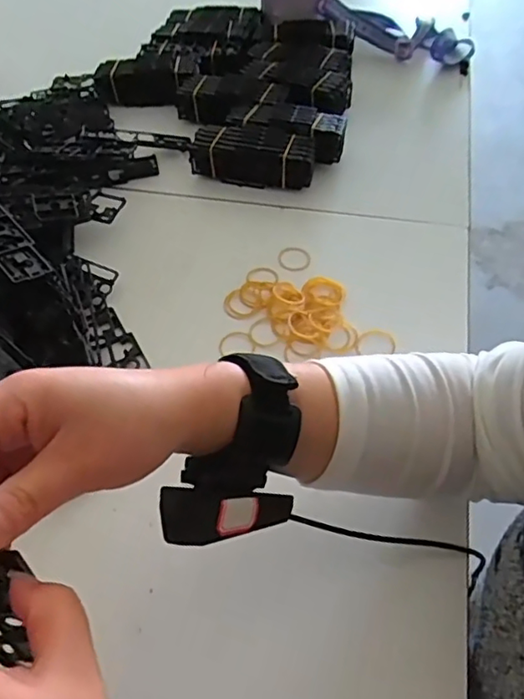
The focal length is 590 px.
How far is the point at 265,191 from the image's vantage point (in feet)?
2.005

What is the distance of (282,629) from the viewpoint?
15.32 inches

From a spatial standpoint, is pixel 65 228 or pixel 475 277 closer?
pixel 65 228

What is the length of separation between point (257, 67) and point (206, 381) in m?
0.553

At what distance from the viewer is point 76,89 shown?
73.5 centimetres

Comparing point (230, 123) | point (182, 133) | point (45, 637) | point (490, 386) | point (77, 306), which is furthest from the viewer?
point (182, 133)

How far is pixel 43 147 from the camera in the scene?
61.1 centimetres

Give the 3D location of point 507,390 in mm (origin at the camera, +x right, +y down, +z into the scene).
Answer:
(129, 21, 317)

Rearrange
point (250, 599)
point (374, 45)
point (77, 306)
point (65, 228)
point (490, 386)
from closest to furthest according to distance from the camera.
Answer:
1. point (490, 386)
2. point (250, 599)
3. point (77, 306)
4. point (65, 228)
5. point (374, 45)

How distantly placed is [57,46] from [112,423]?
5.798ft

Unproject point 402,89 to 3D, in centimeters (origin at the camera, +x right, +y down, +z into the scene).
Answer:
(17.8, -33.2, 74.0)

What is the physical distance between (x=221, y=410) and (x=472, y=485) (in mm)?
175

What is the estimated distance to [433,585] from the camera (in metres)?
0.396

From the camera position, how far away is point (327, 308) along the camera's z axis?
50.7cm

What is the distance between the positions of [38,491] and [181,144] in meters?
0.515

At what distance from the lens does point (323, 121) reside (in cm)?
60.8

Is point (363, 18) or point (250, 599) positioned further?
point (363, 18)

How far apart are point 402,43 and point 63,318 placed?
61.2 centimetres

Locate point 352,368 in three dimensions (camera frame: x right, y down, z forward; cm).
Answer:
(5.0, 1.0, 33.2)

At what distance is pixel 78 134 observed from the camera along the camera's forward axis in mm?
642

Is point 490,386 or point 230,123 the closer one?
point 490,386

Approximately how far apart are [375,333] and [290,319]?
72 millimetres

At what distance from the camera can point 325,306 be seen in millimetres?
508
